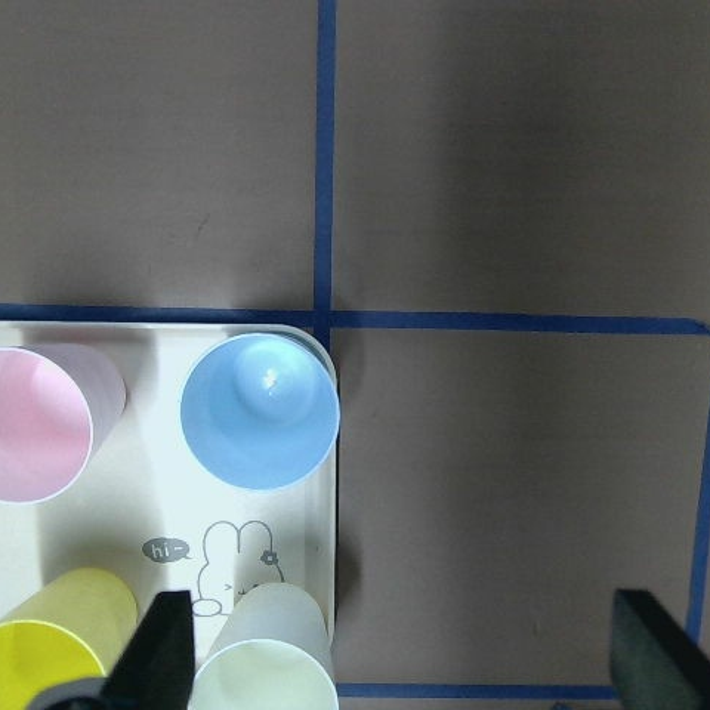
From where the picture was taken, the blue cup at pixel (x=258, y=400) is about 40.4 cm away.
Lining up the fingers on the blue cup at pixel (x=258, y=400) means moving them 7.2 cm left and 0.5 cm up.
